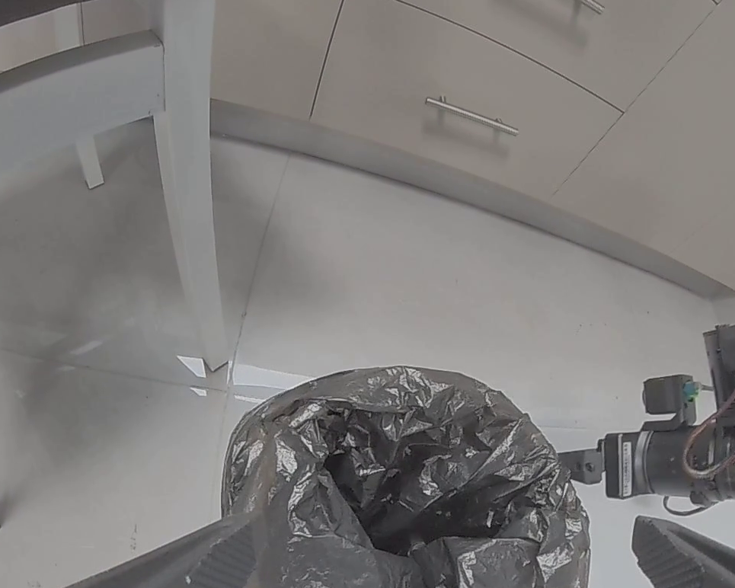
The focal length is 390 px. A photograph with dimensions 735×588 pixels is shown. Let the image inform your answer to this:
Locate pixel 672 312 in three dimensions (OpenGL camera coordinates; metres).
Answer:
(0.805, -0.036, -0.850)

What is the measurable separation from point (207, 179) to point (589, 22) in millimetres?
520

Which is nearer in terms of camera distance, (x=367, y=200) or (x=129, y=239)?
(x=129, y=239)

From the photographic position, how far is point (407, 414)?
0.249m

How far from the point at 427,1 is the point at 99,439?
0.655 meters

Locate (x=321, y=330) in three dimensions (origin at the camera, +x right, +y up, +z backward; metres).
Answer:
(-0.064, -0.051, -0.550)

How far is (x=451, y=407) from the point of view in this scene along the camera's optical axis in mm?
256

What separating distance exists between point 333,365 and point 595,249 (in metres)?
0.717

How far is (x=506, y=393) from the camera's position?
57.2 cm

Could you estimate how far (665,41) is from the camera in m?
0.410

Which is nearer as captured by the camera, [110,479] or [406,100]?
[110,479]

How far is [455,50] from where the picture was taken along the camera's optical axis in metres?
0.497

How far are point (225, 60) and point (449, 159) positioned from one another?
0.387 metres

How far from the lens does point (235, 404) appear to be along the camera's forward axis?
1.513 ft

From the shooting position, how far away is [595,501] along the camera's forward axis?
19.65 inches

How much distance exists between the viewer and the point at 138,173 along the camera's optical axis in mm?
612

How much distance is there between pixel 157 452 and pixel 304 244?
0.362 m

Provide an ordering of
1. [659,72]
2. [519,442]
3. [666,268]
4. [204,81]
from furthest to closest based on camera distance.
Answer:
[666,268]
[659,72]
[519,442]
[204,81]

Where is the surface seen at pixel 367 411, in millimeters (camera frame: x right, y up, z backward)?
(-1, -75, -246)

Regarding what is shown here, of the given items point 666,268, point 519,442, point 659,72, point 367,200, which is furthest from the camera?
point 666,268

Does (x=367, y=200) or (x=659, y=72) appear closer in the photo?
(x=659, y=72)

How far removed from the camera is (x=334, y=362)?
1.738ft

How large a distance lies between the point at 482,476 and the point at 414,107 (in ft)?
1.740
